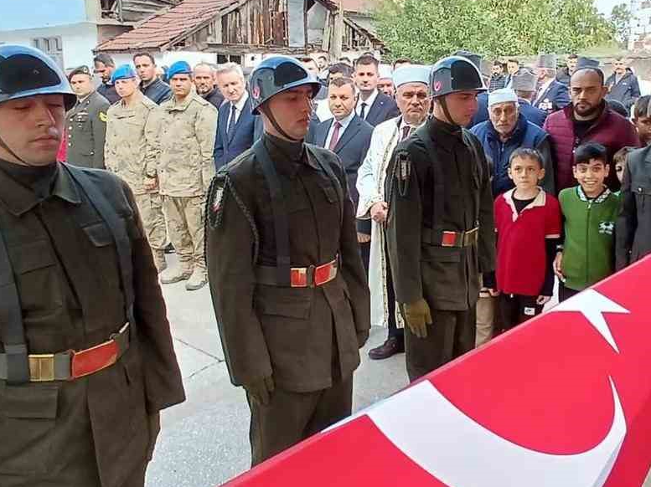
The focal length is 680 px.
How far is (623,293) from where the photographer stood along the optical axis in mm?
2337

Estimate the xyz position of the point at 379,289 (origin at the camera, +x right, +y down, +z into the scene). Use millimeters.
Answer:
(430, 344, 5182)

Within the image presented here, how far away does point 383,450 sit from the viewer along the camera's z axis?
53.5 inches

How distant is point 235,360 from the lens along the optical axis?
2.59 m

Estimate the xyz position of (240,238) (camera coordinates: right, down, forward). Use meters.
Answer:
(-0.31, -0.02, 2.58)

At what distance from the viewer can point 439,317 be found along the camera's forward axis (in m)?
3.51

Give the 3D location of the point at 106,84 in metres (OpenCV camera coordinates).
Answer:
(-2.93, -2.18, 9.31)

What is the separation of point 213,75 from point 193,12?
1481 cm

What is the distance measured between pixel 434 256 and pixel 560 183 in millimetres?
1489

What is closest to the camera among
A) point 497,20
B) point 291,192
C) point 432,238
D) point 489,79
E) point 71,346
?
point 71,346

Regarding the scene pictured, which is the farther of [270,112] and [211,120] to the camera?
[211,120]

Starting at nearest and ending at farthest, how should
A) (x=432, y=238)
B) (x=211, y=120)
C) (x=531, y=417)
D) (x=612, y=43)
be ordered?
(x=531, y=417) < (x=432, y=238) < (x=211, y=120) < (x=612, y=43)

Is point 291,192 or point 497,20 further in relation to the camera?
point 497,20

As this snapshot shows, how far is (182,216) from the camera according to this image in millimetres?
6300

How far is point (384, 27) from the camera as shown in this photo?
27084 mm

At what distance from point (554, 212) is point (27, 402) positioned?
3115mm

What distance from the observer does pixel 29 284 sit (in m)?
1.89

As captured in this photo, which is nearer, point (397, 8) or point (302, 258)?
point (302, 258)

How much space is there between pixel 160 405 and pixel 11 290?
0.64 metres

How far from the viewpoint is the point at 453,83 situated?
3288 mm

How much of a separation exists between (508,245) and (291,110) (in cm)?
189

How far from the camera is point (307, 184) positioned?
8.91 feet

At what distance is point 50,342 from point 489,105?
11.3ft
